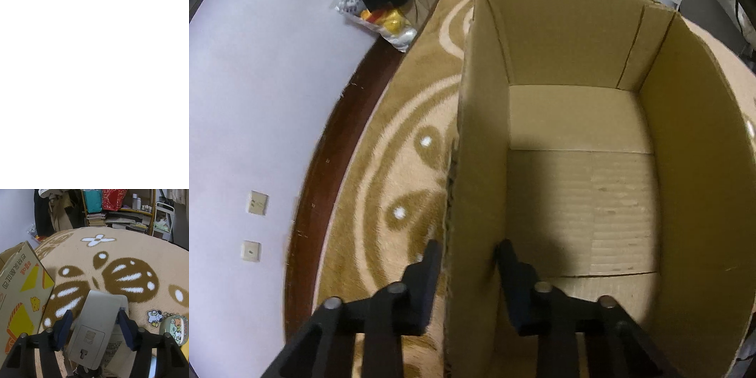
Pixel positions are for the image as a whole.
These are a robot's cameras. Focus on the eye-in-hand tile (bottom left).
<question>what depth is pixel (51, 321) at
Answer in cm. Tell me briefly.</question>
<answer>It's 14.8 cm away.</answer>
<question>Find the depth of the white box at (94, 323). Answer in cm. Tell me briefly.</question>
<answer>Around 11.4 cm.</answer>
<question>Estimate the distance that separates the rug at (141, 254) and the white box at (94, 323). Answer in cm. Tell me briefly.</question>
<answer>Straight line: 20.6 cm.</answer>
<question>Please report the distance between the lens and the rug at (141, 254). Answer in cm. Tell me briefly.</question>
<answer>21.8 cm or so.</answer>
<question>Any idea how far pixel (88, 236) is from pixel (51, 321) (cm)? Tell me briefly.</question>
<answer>Looks like 29.8 cm.</answer>
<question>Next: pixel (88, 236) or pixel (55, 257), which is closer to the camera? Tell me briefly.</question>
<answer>Pixel (55, 257) is in front.</answer>
